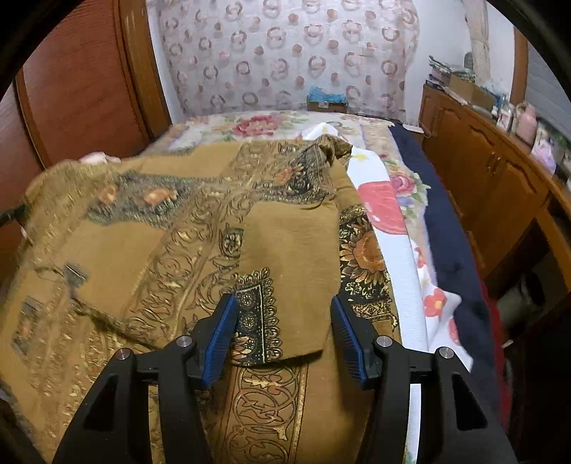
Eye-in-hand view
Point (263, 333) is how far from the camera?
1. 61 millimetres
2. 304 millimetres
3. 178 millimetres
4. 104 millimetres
4
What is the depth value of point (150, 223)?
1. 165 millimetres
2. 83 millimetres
1
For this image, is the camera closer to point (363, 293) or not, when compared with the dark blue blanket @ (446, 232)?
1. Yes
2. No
1
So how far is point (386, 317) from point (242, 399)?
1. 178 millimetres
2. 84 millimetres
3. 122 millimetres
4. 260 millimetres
2
